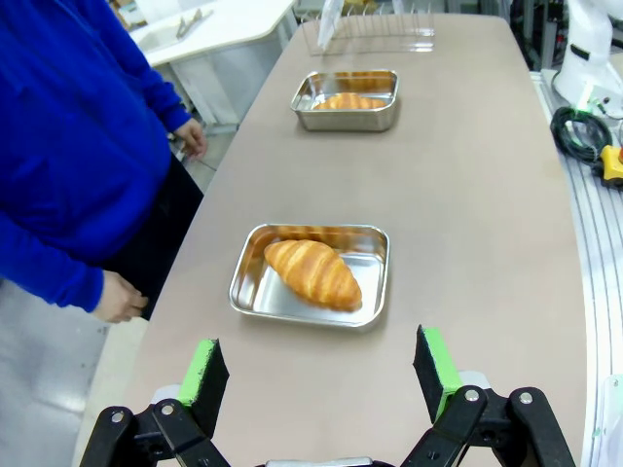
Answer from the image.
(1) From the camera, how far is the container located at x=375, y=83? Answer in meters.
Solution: Approx. 0.616 meters
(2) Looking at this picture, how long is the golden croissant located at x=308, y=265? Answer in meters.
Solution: Approx. 0.122 meters
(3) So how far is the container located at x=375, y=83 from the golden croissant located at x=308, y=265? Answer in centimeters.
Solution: Approx. 39.8 centimeters
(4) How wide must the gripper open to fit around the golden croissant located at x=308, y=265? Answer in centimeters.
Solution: Approx. 6.8 centimeters
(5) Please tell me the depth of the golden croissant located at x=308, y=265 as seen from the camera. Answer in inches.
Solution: Approx. 16.6 inches
